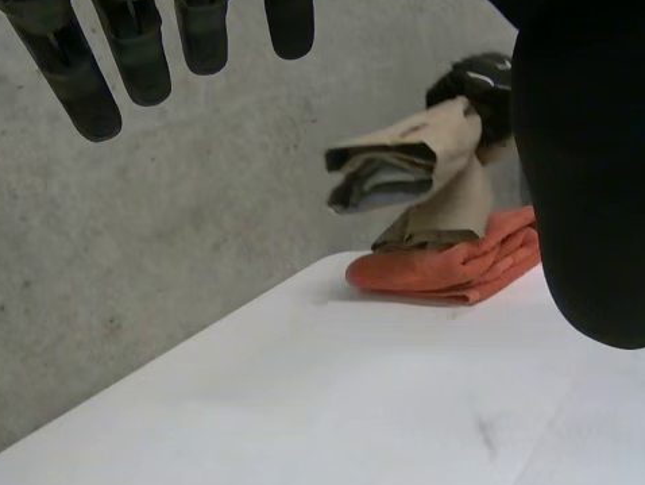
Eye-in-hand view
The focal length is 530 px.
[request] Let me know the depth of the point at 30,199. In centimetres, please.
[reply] 63.4 cm or so.
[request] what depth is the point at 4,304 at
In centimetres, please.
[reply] I'd say 60.7 cm.
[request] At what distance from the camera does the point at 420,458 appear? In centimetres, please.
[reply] Looks like 37.4 cm.
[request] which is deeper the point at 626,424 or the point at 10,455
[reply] I'd go with the point at 10,455.
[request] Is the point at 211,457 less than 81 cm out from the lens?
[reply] yes
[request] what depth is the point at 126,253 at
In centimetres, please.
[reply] Around 71.9 cm.
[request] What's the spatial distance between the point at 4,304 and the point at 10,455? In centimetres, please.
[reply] Best guess: 17.2 cm.
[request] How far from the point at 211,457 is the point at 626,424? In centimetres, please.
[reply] Straight line: 32.1 cm.
